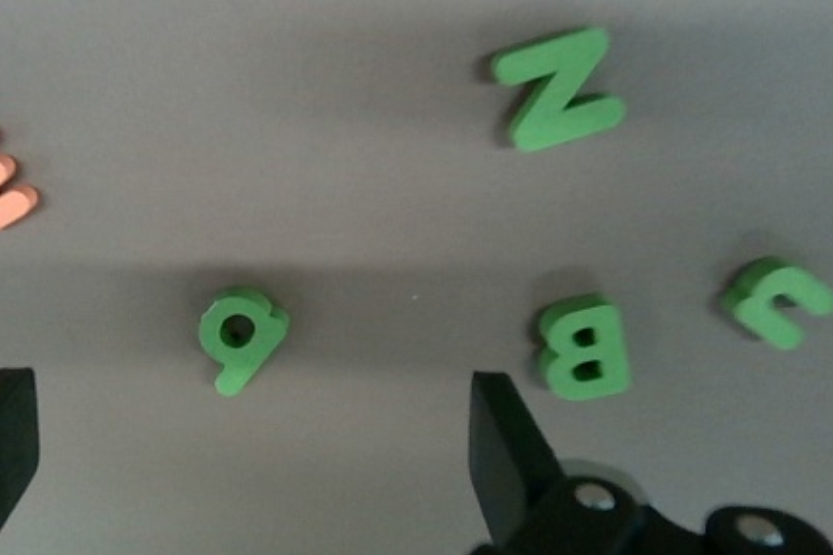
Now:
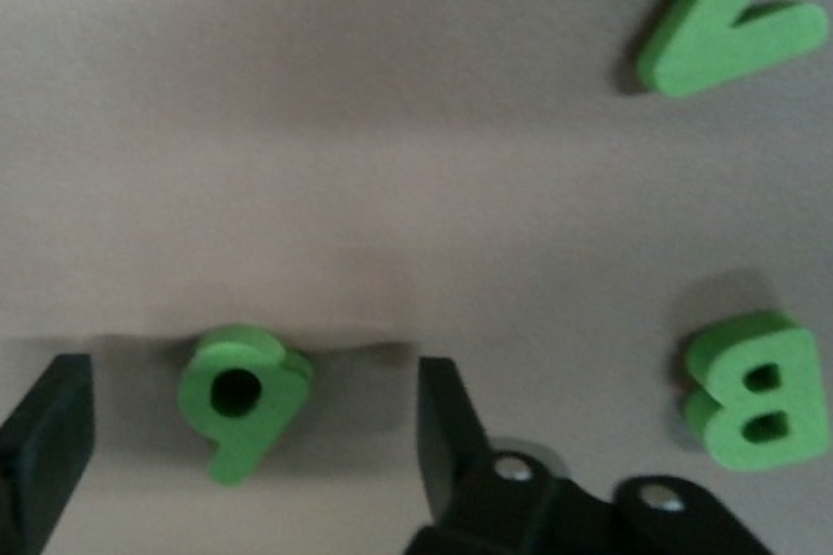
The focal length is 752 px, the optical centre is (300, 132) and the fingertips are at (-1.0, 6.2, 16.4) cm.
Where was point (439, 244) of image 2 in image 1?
[378, 239]
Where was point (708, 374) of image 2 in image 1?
[550, 333]
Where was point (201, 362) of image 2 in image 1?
[215, 309]
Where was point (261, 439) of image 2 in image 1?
[253, 363]
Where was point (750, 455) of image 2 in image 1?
[577, 389]
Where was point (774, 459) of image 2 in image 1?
[592, 393]
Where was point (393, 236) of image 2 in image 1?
[347, 232]
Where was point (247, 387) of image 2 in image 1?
[245, 327]
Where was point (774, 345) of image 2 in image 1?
[592, 315]
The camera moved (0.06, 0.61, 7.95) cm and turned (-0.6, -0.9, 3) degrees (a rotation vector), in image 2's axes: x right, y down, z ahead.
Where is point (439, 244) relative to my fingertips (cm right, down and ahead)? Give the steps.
Match in image 1: (378, 239)
Lens distortion: small
With the camera's turn undone = (378, 239) rotated by (0.6, 0.9, -3) degrees = (395, 227)
Shift in x = 395 - 439 = -44 px
Pixels from centre = 395 - 300 = 95 px
Depth = (focal length * move right - pixels from centre * move ahead) / shift = (752 * 0.06 - 95 * 7.95) / (-44) = (45.12 - 755.25) / (-44) = -710.13 / (-44) = 16.1 cm
Right of the camera = (x - centre x) * depth / focal length = (439 - 300) * 16.1 / 752 = 3.0 cm
Down from the camera = (y - centre y) * depth / focal length = (244 - 132) * 16.1 / 752 = 2.4 cm
From the fingertips = (right, down, depth) - fingertips = (3.0, 2.4, 16.1) - (-1.0, 6.2, 16.4) = (4.0, -3.8, -0.3) cm
Between the fingers? no
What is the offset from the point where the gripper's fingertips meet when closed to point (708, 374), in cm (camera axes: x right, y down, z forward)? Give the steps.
Match in image 1: (550, 333)
Lens distortion: small
With the camera's turn undone = (550, 333) rotated by (0.6, 0.9, -3) degrees = (573, 312)
Shift in x = 573 - 708 = -135 px
Pixels from centre = 573 - 300 = 273 px
Depth = (focal length * move right - pixels from centre * move ahead) / shift = (752 * 0.06 - 273 * 7.95) / (-135) = (45.12 - 2170.35) / (-135) = -2125.23 / (-135) = 15.7 cm
Right of the camera = (x - centre x) * depth / focal length = (708 - 300) * 15.7 / 752 = 8.5 cm
Down from the camera = (y - centre y) * depth / focal length = (374 - 132) * 15.7 / 752 = 5.1 cm
From the fingertips = (right, down, depth) - fingertips = (8.5, 5.1, 15.7) - (-1.0, 6.2, 16.4) = (9.5, -1.1, -0.7) cm
Between the fingers? no
